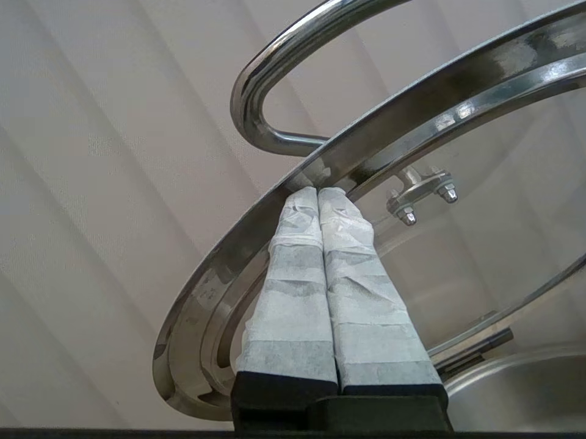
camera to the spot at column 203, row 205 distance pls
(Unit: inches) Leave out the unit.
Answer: 13.0
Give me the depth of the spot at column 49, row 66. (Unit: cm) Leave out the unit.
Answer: 29.1
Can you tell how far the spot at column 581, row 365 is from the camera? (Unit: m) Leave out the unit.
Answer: 0.295
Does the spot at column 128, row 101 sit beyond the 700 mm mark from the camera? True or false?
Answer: False.
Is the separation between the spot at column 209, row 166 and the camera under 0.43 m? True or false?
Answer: True.
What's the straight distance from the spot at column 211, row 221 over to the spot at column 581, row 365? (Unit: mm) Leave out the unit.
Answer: 305
